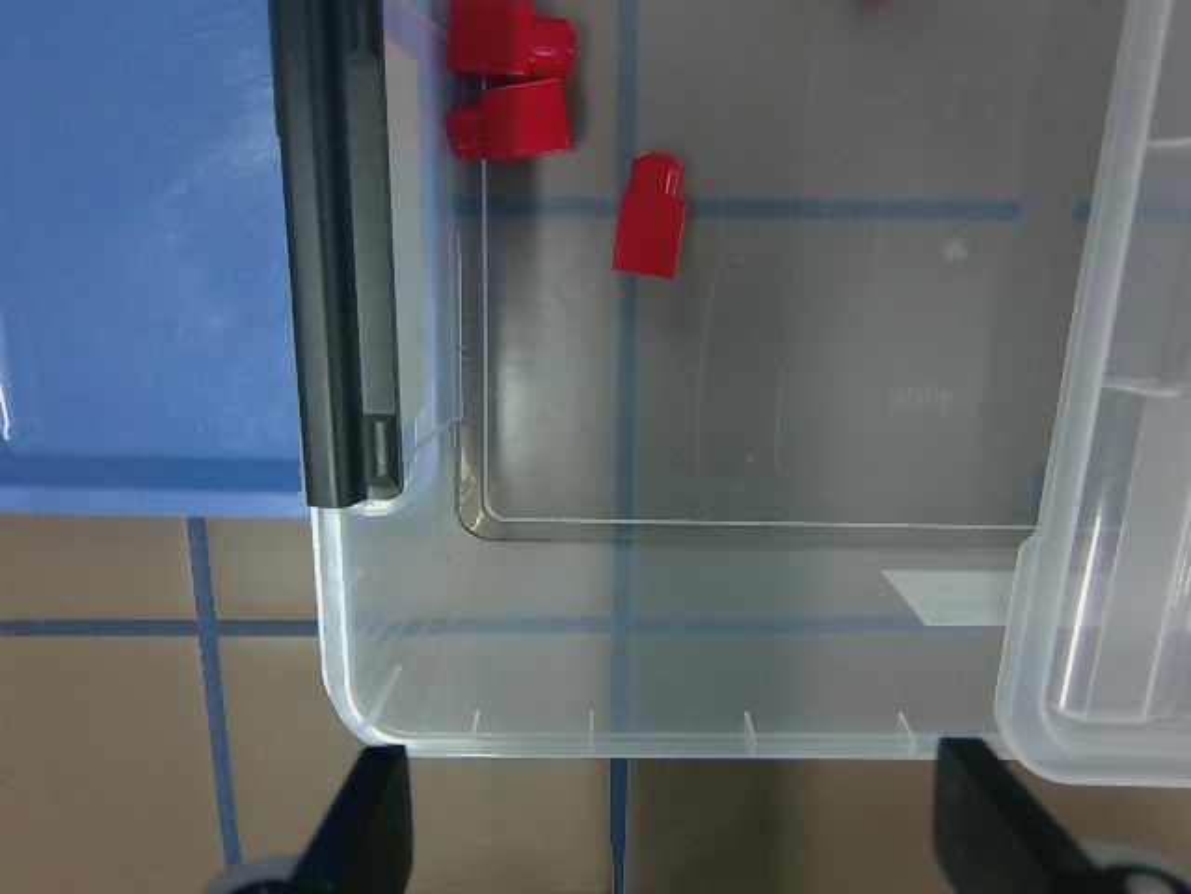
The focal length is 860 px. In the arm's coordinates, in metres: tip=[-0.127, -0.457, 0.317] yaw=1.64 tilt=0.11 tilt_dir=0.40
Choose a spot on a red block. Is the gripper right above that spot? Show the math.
Red block: at (652, 222)
Spot straight below the gripper: (605, 431)
Offset right in the image ≈ 0.024 m
Offset up in the image ≈ 0.109 m
Image right, in the arm's axes = (cos(yaw), sin(yaw)) = (cos(1.64), sin(1.64)) = (-0.069, 0.998)
Image up, in the arm's axes = (-sin(yaw), cos(yaw)) = (-0.998, -0.069)
Move = offset right · image right + offset up · image up = 0.024 · (-0.069, 0.998) + 0.109 · (-0.998, -0.069) = (-0.110, 0.016) m
Target = tip + move = (-0.127, -0.457) + (-0.110, 0.016) = (-0.237, -0.441) m
Length of the move = √((-0.110)² + 0.016²) = 0.111 m
Lined up (within 0.02 m)? 0.111 ≥ 0.02, so no
